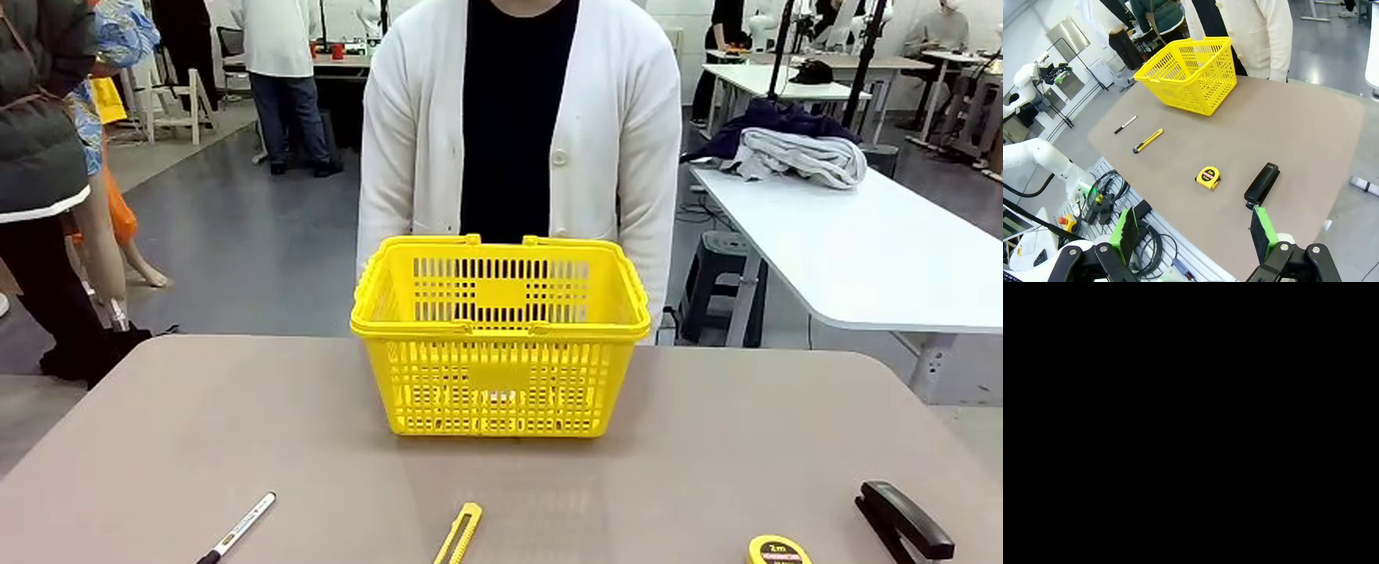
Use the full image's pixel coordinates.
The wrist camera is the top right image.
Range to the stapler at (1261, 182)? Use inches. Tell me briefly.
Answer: The distance from the camera to the stapler at (1261, 182) is 18in.
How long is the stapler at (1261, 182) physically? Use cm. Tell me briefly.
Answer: Judging from the image, the stapler at (1261, 182) is about 12cm long.
